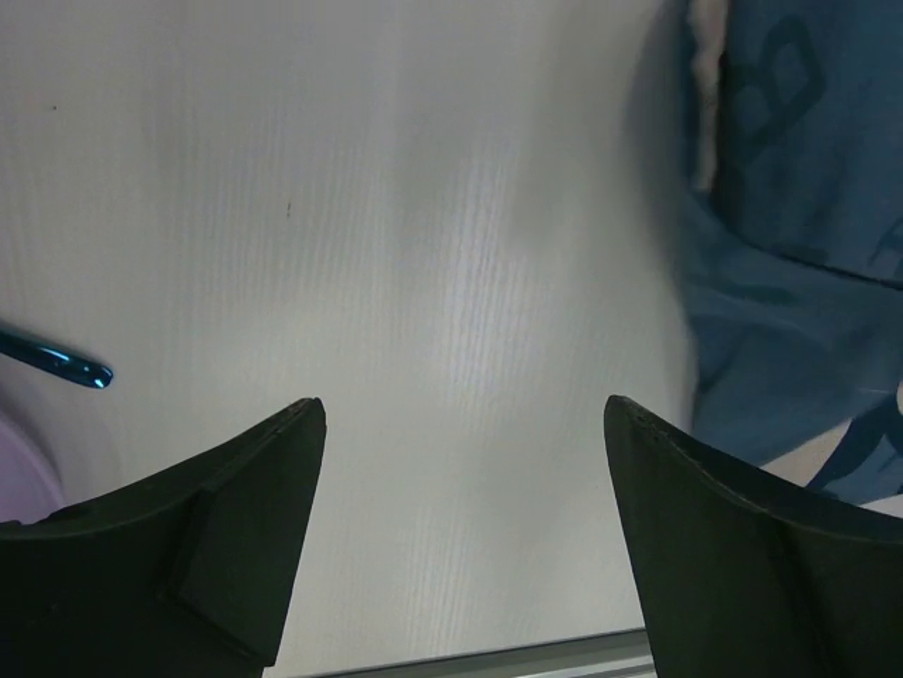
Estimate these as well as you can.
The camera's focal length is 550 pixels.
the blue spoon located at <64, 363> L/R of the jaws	left
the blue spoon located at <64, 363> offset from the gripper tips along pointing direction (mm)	52
